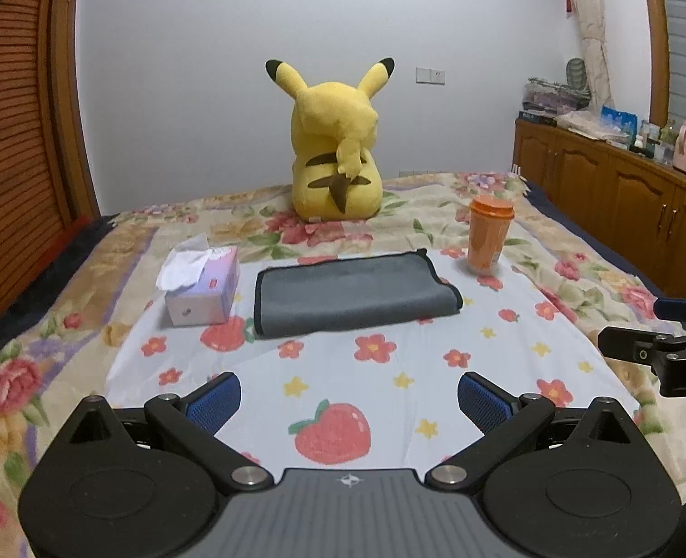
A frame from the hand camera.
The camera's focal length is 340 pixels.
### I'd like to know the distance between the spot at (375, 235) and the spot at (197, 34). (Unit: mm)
1509 millimeters

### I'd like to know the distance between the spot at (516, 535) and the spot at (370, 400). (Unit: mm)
329 millimeters

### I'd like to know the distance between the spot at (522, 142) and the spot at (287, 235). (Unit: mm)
1719 millimeters

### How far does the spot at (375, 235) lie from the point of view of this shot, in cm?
76.3 centimeters

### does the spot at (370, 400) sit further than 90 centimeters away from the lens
no

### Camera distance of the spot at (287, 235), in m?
0.764 meters

